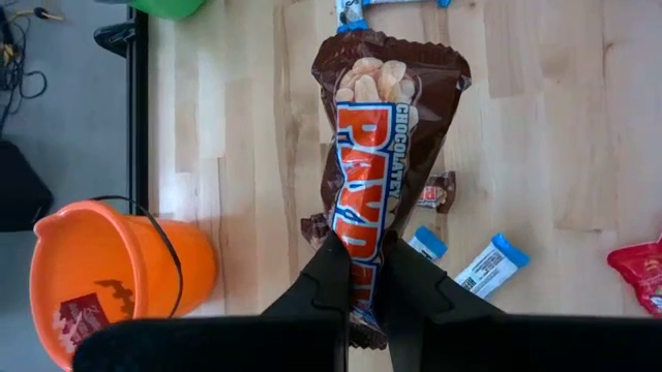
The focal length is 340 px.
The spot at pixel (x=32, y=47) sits 83 inches from the camera.
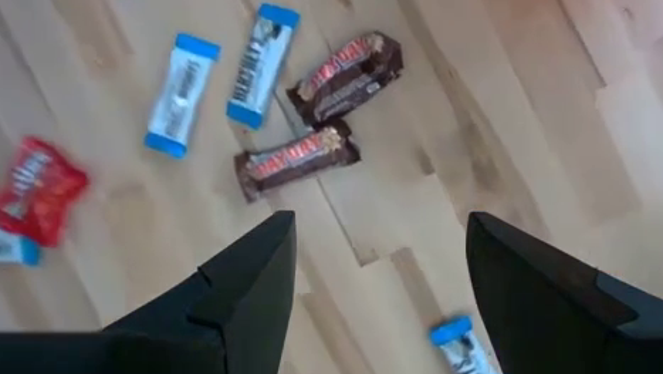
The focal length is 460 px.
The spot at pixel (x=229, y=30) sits 14 inches from the camera.
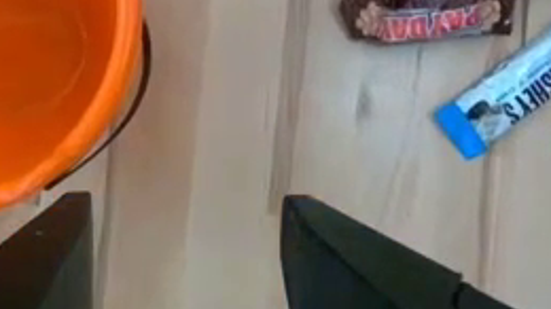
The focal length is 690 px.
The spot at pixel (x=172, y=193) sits 16 inches from the camera.
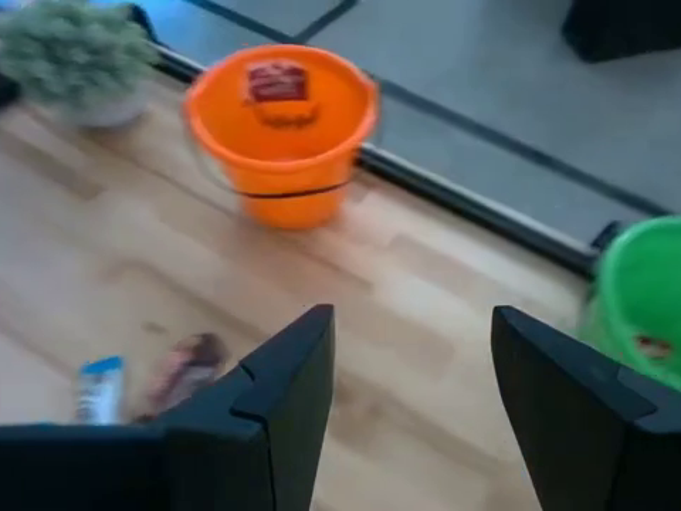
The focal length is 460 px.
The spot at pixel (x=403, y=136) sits 70 inches from the camera.
